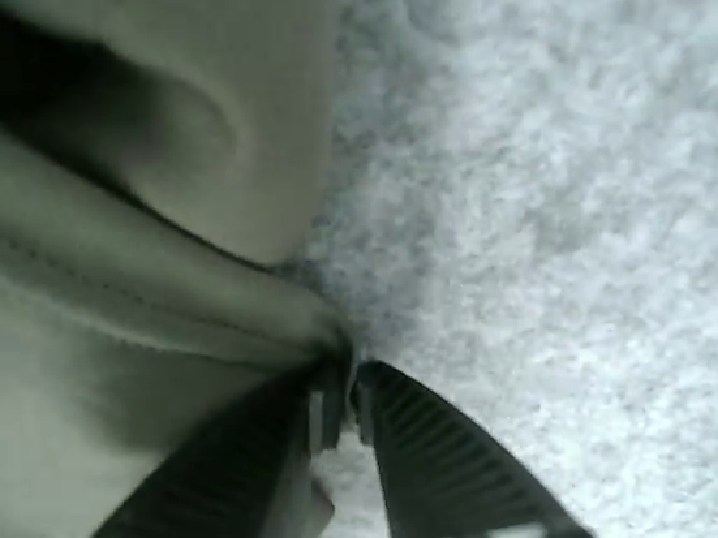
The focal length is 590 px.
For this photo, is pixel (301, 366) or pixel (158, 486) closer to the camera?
Pixel (158, 486)
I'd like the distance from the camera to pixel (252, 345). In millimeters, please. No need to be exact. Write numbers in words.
One hundred fifteen millimetres
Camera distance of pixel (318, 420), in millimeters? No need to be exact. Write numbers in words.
One hundred thirteen millimetres
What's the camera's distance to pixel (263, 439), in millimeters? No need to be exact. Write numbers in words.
One hundred one millimetres
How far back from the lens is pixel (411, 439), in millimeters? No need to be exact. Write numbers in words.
One hundred one millimetres
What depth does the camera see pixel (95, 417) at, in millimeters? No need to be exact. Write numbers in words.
One hundred eighteen millimetres
